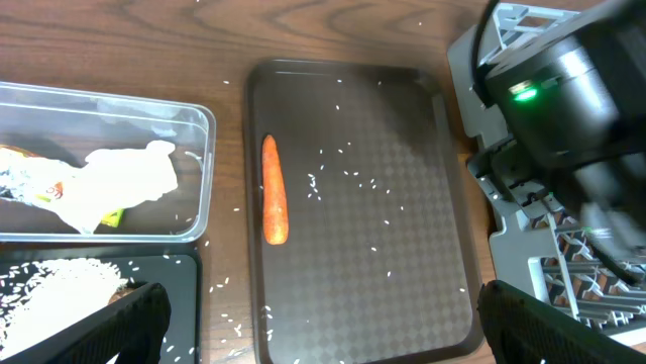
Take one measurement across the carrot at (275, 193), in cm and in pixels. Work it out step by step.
Real size: about 13.1 cm
Edges: (274, 138), (276, 244)
Size in pixels = sqrt((276 - 274)^2 + (244 - 138)^2) = 106 px
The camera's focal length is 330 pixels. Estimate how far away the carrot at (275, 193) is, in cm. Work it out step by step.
Depth = focal length * real size / size in pixels = 330 * 13.1 / 106 = 40.8 cm
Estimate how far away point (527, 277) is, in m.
0.415
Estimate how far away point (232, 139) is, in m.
0.413
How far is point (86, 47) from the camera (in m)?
0.397
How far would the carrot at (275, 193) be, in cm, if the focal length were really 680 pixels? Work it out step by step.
Depth = focal length * real size / size in pixels = 680 * 13.1 / 106 = 84.0 cm
